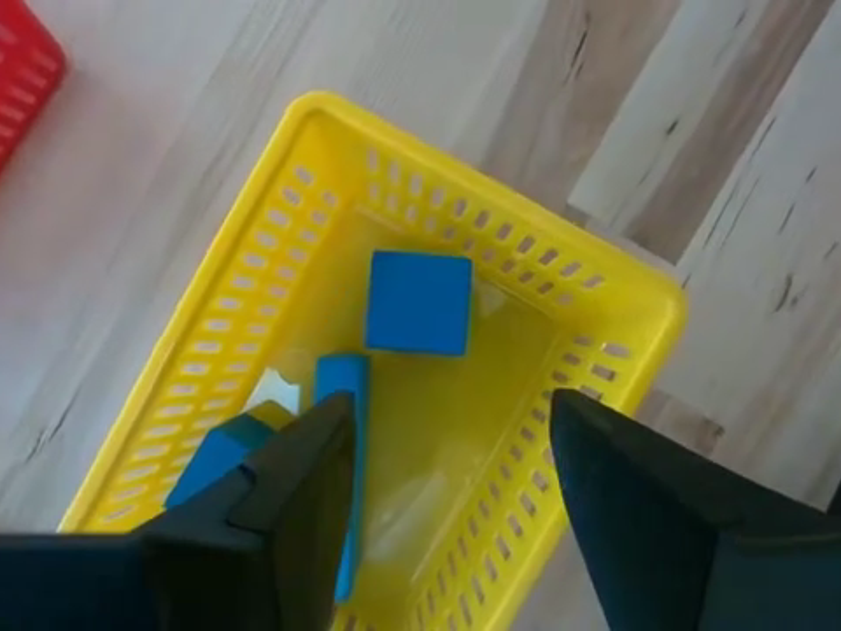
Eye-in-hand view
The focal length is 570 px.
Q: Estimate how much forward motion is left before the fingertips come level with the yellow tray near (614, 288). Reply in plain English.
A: That'd be 0.048 m.
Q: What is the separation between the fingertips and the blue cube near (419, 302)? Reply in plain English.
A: Around 0.065 m, I'd say.
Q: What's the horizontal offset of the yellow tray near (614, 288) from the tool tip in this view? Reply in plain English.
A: Something like 0.044 m to the right.
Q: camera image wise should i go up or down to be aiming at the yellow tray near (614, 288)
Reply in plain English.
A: The gripper should go up.
